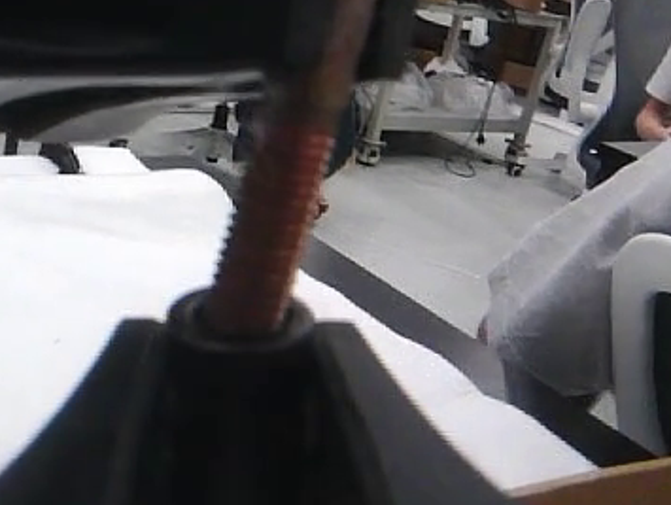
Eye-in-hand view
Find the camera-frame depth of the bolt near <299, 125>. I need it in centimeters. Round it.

10 cm

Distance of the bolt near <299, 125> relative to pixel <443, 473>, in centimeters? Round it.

4 cm

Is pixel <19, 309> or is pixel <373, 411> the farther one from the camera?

pixel <19, 309>

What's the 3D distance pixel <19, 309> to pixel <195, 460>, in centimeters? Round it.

46 cm

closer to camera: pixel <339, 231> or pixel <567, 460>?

pixel <567, 460>

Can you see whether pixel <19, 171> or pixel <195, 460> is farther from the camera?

pixel <19, 171>

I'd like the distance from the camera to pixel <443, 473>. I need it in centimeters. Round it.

9 cm

